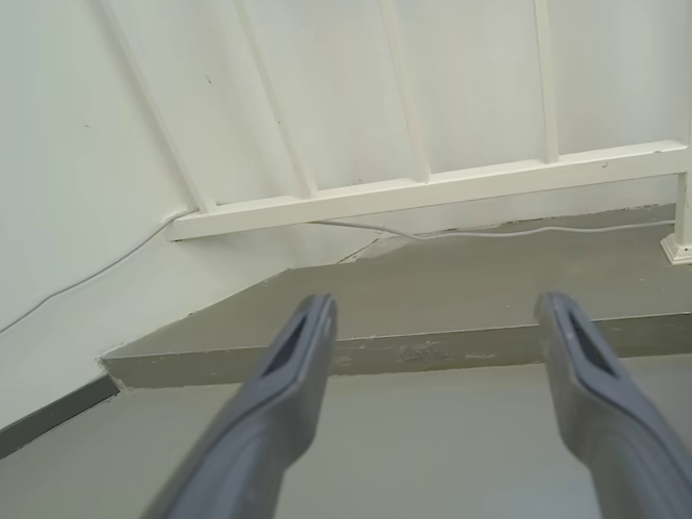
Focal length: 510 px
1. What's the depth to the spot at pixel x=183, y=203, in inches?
36in
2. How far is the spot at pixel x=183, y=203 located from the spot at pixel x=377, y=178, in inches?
14in
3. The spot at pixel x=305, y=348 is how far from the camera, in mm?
92mm
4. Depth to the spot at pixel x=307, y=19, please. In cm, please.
91cm
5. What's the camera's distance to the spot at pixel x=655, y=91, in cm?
82cm
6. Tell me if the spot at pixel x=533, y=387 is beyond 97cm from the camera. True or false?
False
